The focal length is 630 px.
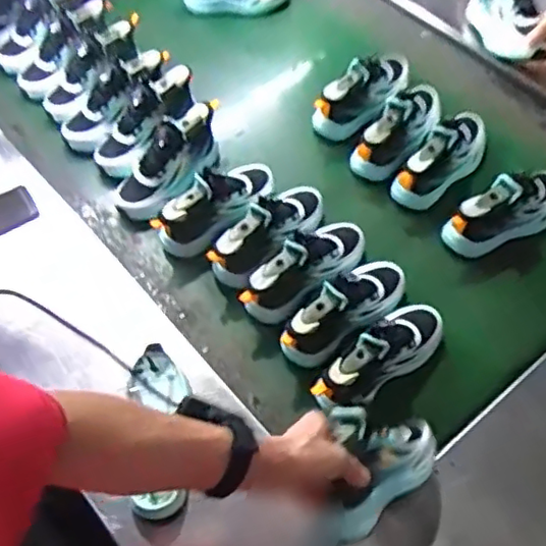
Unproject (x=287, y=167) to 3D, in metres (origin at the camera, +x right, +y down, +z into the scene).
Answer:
(0.033, -0.246, 1.494)

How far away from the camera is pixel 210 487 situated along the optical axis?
545mm

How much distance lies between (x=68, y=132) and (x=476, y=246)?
2.354ft

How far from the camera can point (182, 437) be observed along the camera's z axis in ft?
1.656

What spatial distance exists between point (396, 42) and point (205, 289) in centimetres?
66.7

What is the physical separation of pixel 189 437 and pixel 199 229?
0.519m

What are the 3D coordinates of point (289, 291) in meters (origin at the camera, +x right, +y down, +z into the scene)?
(0.024, 0.028, 0.921)

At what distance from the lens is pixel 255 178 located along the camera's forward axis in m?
1.063

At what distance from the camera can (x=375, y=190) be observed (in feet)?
3.632

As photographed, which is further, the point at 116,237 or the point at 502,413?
the point at 116,237

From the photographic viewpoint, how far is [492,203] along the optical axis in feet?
3.166

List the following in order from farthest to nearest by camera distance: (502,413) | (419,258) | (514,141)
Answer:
(514,141)
(419,258)
(502,413)

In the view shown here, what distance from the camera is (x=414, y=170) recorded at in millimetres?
1013

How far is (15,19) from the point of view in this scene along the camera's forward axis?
122.8cm

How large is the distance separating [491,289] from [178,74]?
0.625 meters

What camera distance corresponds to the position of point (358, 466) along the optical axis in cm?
64.9

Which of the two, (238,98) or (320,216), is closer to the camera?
(320,216)

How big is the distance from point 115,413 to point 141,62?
814 mm

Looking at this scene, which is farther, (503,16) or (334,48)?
(334,48)

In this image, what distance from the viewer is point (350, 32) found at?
1312mm

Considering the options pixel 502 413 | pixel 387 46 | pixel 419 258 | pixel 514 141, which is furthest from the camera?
pixel 387 46

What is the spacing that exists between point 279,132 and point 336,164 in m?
0.316

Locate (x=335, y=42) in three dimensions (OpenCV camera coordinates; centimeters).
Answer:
(12.6, -47.1, 132.4)
